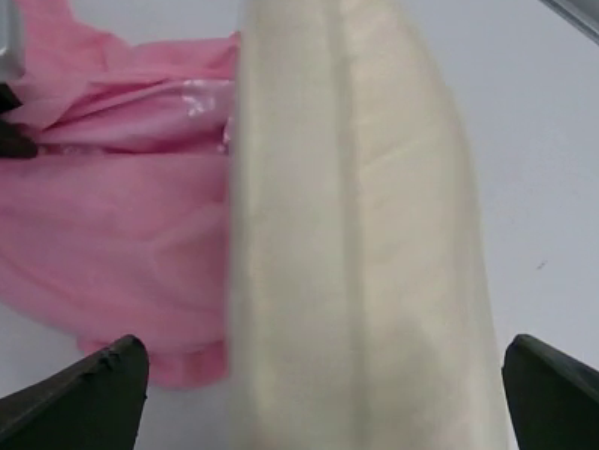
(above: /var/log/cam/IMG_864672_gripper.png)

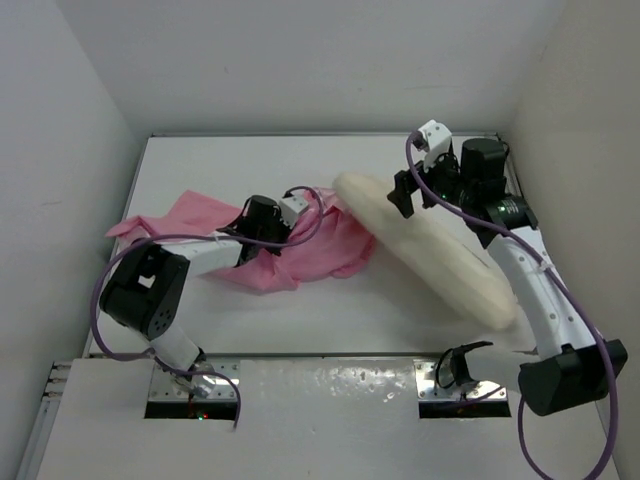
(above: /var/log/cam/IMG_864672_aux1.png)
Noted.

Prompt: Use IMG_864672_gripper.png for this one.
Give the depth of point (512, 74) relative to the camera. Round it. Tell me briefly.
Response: Somewhere near 0.52 m.

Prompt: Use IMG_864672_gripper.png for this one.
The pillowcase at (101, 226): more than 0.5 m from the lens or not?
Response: no

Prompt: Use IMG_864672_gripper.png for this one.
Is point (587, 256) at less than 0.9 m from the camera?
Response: yes

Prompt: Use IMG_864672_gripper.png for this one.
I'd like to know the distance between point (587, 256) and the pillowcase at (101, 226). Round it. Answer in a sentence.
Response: My estimate is 0.37 m.

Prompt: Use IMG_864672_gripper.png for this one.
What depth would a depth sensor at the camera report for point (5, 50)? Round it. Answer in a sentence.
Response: The depth is 0.28 m.

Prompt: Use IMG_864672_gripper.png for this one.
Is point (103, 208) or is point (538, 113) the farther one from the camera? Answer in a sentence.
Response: The farther one is point (538, 113).

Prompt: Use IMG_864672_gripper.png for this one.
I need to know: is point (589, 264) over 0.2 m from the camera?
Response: yes

